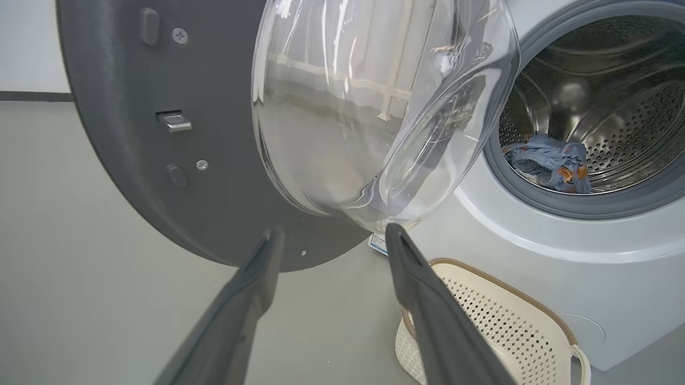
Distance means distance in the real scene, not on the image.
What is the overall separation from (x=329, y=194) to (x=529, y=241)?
17.73 inches

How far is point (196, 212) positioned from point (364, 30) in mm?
153

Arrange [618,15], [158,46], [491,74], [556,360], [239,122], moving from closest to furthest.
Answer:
[158,46]
[239,122]
[491,74]
[618,15]
[556,360]

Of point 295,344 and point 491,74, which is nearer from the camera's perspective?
point 491,74

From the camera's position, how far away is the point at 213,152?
0.142m

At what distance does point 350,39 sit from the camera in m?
0.165

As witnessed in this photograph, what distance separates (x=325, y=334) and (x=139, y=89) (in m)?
0.500

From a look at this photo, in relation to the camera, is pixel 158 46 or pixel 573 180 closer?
pixel 158 46

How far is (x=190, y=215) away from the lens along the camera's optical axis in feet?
0.483

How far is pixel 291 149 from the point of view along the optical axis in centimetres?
18.4

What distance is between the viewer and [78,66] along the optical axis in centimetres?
10.0

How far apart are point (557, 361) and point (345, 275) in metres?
0.411

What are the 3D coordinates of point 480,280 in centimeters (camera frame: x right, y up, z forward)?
(27.7, -19.0, 50.7)

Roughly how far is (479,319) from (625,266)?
10.39 inches

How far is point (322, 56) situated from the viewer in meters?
0.159

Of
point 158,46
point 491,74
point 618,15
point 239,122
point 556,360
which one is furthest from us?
point 556,360

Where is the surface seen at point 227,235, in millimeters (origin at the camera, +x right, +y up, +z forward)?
(-75, -34, 175)

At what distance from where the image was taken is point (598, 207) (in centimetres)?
39.5

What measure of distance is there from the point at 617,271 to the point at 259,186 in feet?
1.858

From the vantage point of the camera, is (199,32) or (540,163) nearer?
(199,32)

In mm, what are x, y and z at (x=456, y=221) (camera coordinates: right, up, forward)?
(231, -74, 514)

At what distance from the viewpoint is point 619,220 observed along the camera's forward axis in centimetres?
38.4

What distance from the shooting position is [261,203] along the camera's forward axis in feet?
0.616
